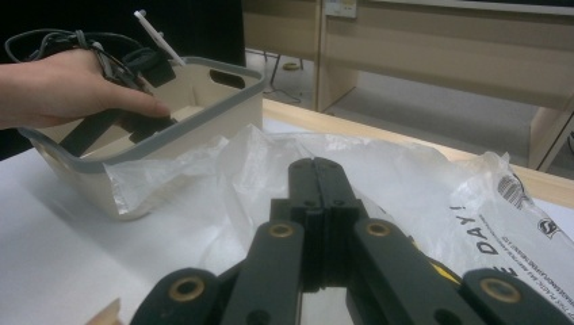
What's the depth to the bin located at (203, 115)? A rough figure will do. Answer: Somewhere near 33 cm.
I'd like the distance from the camera to the bag located at (406, 176). A rough figure will do. Answer: 33 cm.
How far is point (381, 229) from me, looking through this camera? A rough figure will do. Answer: It's roughly 7 cm from the lens.
